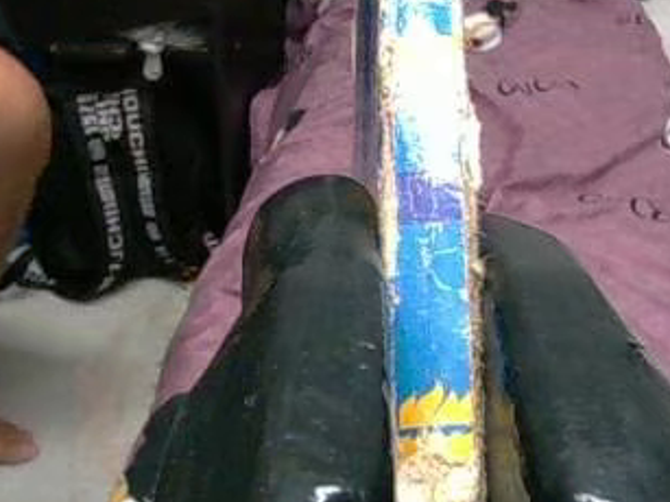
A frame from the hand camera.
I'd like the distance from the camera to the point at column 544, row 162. roughly 0.828 metres
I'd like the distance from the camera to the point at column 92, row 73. roughly 1.184 metres
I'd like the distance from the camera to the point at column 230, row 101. roughly 1.221 metres
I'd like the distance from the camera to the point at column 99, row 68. roughly 1.178 metres
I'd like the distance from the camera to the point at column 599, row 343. roughly 0.069 metres
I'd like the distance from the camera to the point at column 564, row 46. roughly 1.045 metres
